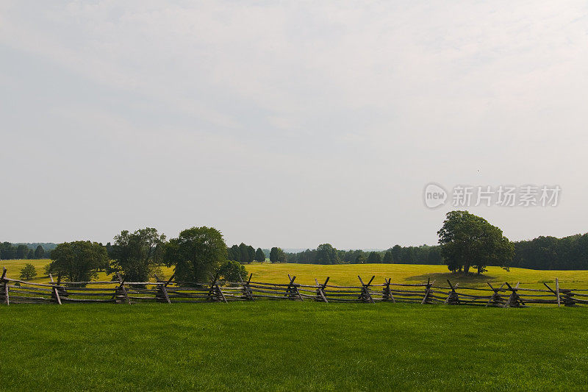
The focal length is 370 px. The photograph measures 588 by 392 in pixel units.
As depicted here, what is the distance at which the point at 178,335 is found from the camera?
1328 cm

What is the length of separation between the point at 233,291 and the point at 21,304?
13.5 metres

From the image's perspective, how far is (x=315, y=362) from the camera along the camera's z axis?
10742 mm

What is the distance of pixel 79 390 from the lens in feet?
27.4

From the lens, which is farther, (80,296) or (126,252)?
(126,252)

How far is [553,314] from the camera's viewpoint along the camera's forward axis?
18.6 m

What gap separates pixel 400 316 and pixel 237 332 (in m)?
8.73

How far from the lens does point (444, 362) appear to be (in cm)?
1077

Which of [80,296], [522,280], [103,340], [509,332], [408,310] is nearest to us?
[103,340]

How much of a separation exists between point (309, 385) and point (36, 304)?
1749 cm

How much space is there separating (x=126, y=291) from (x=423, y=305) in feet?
61.3

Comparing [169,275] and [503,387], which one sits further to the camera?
[169,275]

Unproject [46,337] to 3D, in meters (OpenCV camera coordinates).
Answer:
(-8.27, 4.72, 12.30)

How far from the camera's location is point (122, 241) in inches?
2611

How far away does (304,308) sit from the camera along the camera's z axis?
827 inches

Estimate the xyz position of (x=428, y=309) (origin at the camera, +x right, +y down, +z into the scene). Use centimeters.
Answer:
(790, 667, 2166)

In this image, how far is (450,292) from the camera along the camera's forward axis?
990 inches

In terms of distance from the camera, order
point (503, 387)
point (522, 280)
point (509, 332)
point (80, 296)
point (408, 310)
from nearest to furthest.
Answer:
point (503, 387), point (509, 332), point (408, 310), point (80, 296), point (522, 280)

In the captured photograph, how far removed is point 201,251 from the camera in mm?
53406

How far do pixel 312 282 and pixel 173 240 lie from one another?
2177 centimetres

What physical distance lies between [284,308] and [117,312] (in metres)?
8.58

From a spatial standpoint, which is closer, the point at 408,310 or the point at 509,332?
the point at 509,332

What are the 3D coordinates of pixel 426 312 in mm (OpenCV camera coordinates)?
(7187, 6331, 19922)
